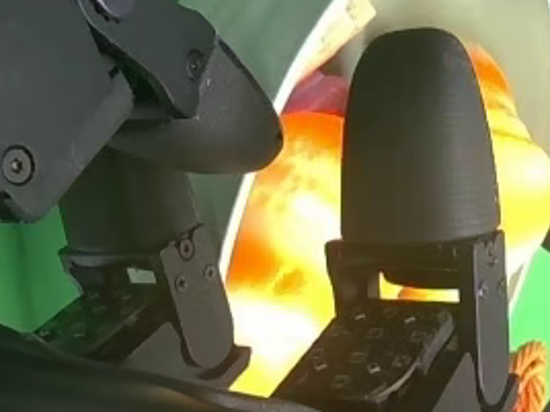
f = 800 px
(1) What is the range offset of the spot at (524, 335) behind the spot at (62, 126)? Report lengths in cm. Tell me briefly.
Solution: Looks like 53.7 cm.
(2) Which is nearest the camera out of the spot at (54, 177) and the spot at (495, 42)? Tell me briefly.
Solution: Should be the spot at (54, 177).
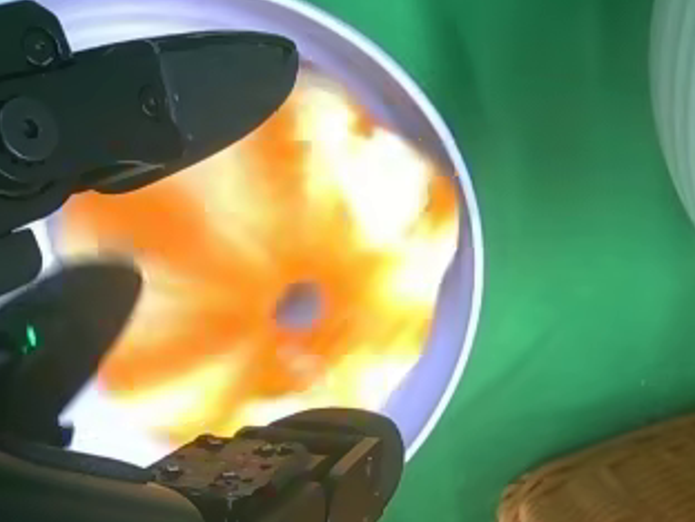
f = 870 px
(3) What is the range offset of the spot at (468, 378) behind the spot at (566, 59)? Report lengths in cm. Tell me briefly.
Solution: Looks like 4.1 cm.
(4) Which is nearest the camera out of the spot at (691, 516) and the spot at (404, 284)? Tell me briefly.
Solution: Should be the spot at (404, 284).
